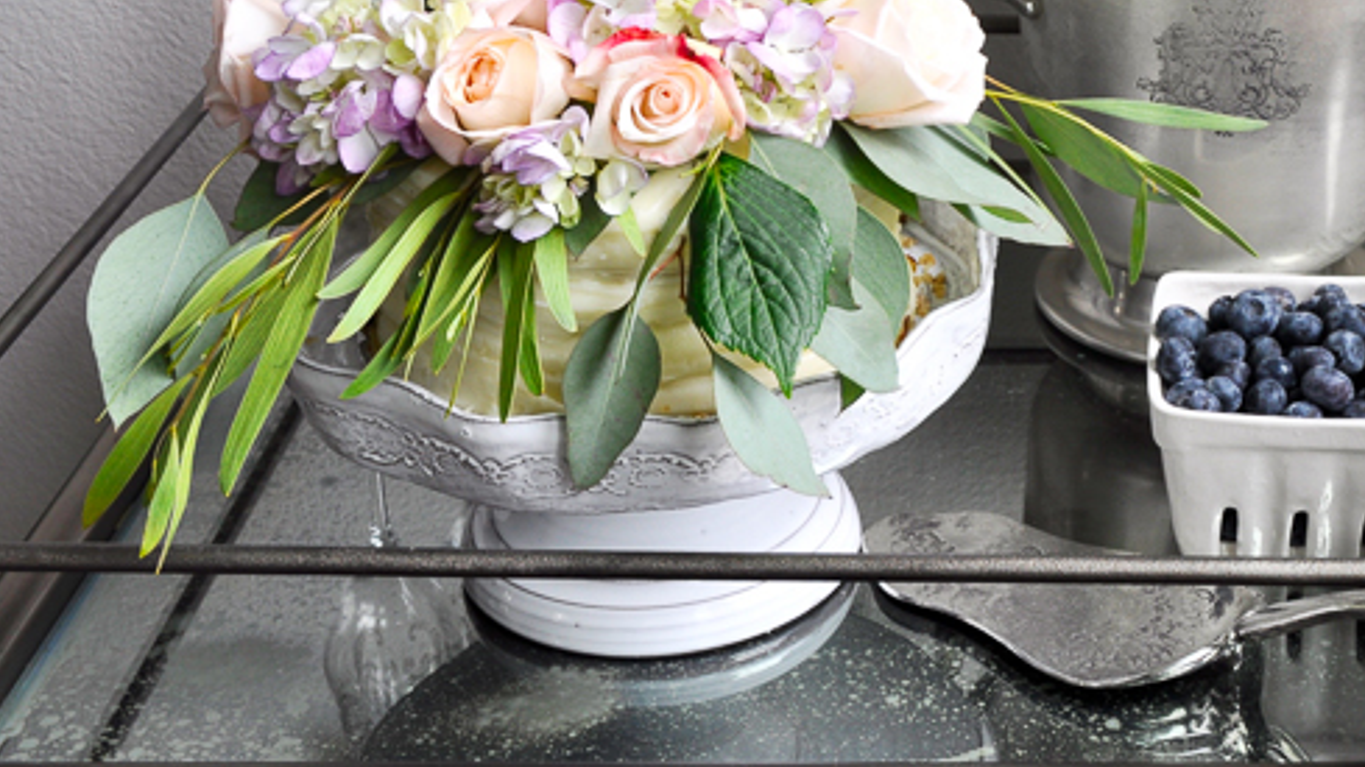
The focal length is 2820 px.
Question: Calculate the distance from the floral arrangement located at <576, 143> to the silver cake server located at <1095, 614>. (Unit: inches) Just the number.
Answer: 9.8

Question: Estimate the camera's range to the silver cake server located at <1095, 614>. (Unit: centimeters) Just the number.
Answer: 97.1

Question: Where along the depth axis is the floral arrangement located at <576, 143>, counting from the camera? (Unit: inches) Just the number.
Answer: 34.3

